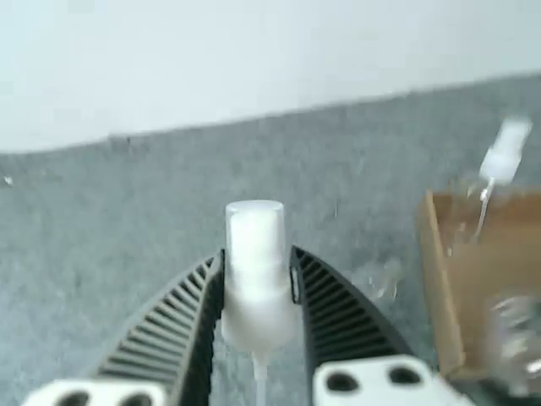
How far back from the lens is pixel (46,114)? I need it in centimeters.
Looks like 52.0 centimeters.

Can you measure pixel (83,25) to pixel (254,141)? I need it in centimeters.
Somewhere around 24.2 centimeters.

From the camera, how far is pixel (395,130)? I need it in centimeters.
Roughly 46.9 centimeters from the viewpoint.

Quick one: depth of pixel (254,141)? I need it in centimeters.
46.9 centimeters or so.

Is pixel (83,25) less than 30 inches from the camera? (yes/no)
yes

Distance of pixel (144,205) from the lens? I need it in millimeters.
The depth is 428 millimeters.

